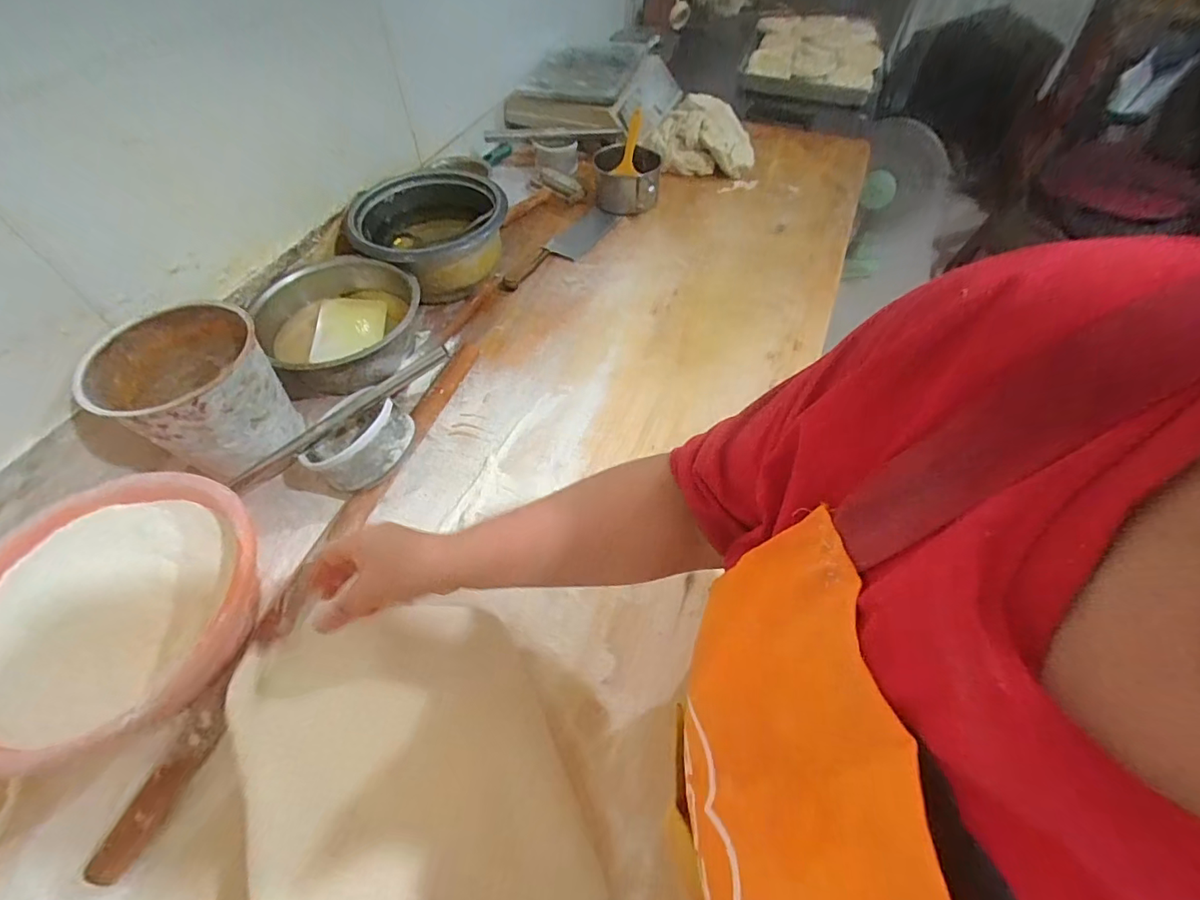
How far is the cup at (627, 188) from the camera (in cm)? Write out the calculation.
Edge pixels: (625, 143), (625, 216)
Physical size: about 11.8 cm
Size in the image = 216 - 143 = 73 px
Focal length: about 510 px
Distance from the camera = focal length * physical size / size in the image = 510 * 11.8 / 73 = 82.4 cm
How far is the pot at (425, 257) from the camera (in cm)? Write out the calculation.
Edge pixels: (343, 226), (503, 226)
Physical size: about 23.8 cm
Size in the image = 503 - 343 = 160 px
Distance from the camera = focal length * physical size / size in the image = 510 * 23.8 / 160 = 75.9 cm
